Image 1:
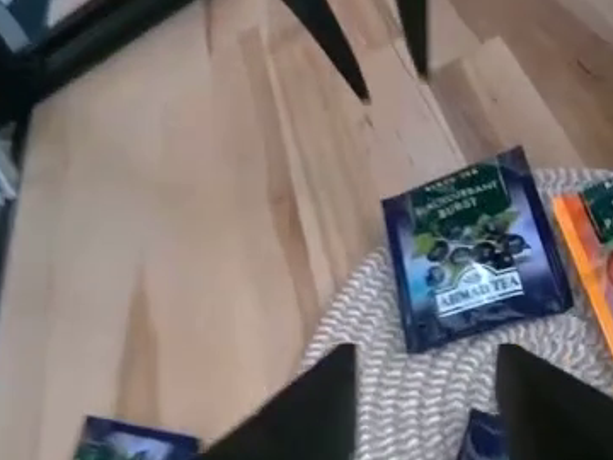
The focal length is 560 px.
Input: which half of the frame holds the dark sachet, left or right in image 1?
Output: right
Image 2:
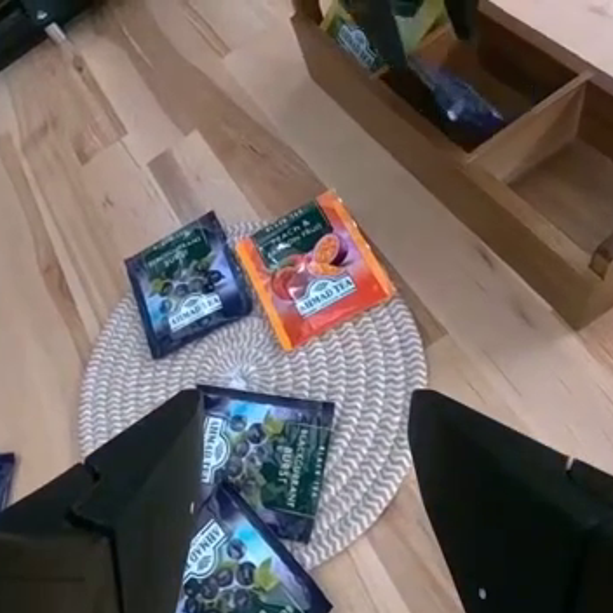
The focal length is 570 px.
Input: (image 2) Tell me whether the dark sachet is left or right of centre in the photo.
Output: left
